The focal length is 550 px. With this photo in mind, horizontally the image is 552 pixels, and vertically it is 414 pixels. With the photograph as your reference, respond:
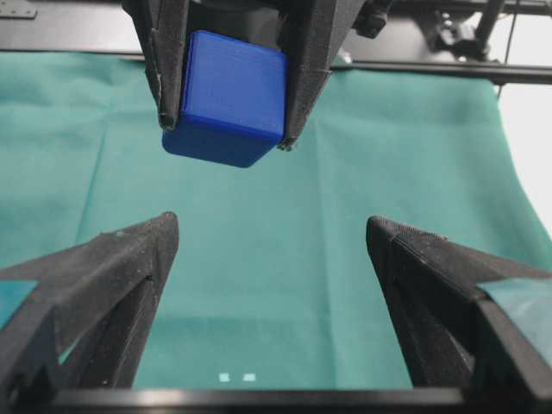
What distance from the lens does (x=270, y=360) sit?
1.515 ft

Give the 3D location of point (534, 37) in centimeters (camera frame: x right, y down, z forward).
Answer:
(38.2, -23.7, 77.8)

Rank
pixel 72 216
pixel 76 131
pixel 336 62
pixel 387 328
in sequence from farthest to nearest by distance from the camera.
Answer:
pixel 336 62, pixel 76 131, pixel 72 216, pixel 387 328

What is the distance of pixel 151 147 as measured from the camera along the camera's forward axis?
0.603 m

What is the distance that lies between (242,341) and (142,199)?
18.4 centimetres

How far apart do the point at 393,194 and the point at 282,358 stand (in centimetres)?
22.1

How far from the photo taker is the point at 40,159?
58.4 cm

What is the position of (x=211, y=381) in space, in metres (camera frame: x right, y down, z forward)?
(-0.045, 0.145, 0.448)

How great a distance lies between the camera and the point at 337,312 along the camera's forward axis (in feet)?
1.615

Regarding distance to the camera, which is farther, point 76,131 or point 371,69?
point 371,69

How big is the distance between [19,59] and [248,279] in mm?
410

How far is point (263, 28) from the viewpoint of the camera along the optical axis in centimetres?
64.4

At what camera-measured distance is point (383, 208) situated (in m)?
0.570

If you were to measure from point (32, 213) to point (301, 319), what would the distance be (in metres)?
0.283

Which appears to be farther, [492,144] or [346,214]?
[492,144]

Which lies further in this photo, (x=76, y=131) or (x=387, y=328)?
(x=76, y=131)

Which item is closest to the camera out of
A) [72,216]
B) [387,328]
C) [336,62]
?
[387,328]

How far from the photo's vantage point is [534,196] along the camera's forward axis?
594 millimetres

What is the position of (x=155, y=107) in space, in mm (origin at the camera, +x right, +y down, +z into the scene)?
(-129, -113, 641)

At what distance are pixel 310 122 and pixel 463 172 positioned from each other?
18.0 centimetres

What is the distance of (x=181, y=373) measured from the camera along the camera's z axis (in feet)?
1.474

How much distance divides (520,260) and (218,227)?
0.300 meters

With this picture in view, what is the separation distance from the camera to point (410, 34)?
2.517ft
